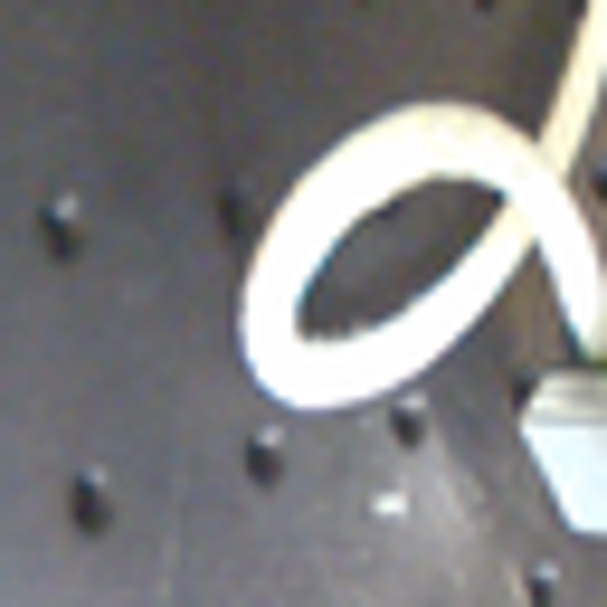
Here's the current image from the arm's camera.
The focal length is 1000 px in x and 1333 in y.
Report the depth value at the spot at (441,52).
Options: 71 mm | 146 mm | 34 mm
146 mm
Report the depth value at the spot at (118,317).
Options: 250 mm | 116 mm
116 mm
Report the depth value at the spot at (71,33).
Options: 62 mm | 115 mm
115 mm
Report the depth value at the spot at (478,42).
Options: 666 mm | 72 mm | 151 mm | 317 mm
151 mm
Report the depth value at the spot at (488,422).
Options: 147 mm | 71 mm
147 mm
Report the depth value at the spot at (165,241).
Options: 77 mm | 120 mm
120 mm
